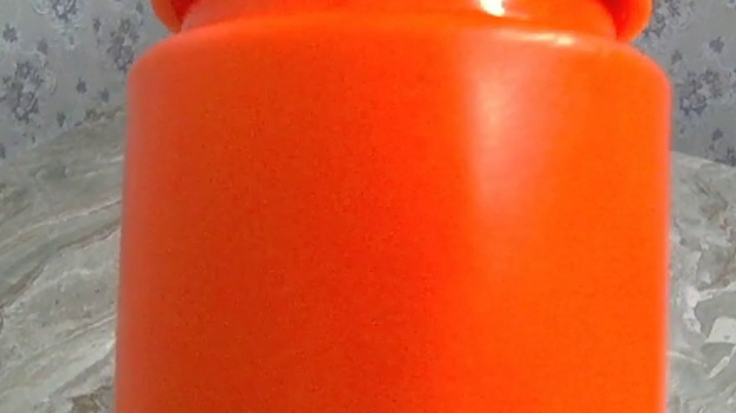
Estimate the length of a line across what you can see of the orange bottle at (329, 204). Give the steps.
Real span ≈ 4.6 cm
Edge pixels: (125, 204), (667, 204)
Span in pixels = 667 - 125 = 542 px
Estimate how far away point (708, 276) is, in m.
0.444
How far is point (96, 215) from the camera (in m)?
0.442
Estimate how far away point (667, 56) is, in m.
0.613
